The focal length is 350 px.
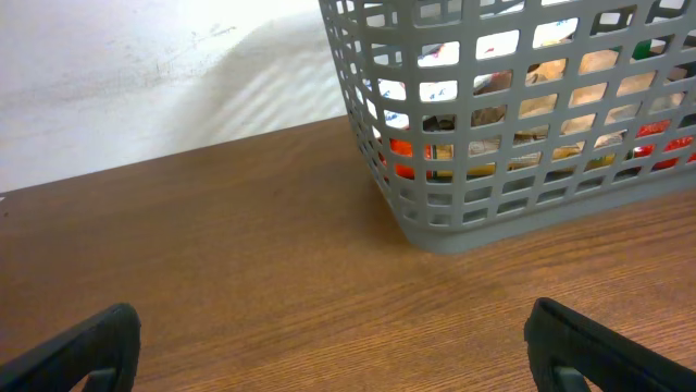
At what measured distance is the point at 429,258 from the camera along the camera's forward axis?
33.0 cm

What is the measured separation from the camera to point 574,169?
0.944 ft

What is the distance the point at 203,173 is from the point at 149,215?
0.328 feet

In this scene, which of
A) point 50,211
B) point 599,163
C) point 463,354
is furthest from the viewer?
point 50,211

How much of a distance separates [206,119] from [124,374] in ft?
1.814

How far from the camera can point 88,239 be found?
43.6 cm

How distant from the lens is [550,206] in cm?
31.5

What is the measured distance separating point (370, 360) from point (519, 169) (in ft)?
0.617

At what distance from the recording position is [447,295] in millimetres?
294

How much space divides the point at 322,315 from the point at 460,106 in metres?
0.197

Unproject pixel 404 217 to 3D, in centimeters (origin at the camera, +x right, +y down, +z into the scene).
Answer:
(5.0, 1.8, 32.3)

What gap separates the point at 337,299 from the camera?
307 millimetres

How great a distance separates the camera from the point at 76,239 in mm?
440

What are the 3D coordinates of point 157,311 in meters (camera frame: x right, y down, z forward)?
(-0.178, 0.107, 0.326)

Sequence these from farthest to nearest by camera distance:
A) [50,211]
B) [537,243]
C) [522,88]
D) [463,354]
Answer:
[50,211], [537,243], [463,354], [522,88]

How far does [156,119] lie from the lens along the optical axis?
0.564 m

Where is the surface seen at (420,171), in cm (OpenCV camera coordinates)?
(5.4, -1.9, 26.5)

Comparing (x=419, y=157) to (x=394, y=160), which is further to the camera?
(x=394, y=160)

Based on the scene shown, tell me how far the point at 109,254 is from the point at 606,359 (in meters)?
0.472

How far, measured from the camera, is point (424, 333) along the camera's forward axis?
0.270m

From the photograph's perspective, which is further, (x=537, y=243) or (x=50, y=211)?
(x=50, y=211)

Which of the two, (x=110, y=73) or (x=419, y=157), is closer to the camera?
(x=419, y=157)

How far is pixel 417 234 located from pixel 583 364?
0.850 feet
